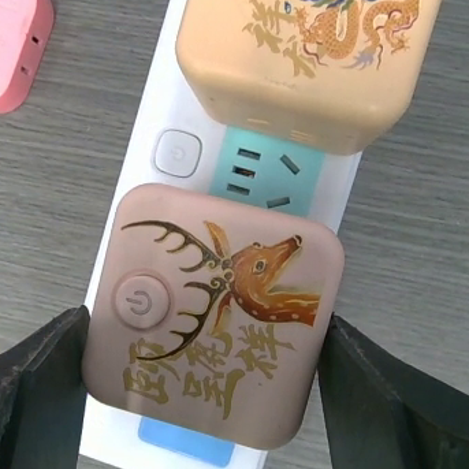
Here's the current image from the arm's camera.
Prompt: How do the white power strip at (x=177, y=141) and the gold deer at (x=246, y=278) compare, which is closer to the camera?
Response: the gold deer

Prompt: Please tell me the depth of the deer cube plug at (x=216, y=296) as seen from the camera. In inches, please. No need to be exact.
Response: 5 inches

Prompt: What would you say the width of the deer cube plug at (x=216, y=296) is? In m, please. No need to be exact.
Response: 0.05 meters

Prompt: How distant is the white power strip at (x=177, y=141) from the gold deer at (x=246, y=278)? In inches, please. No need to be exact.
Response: 3 inches

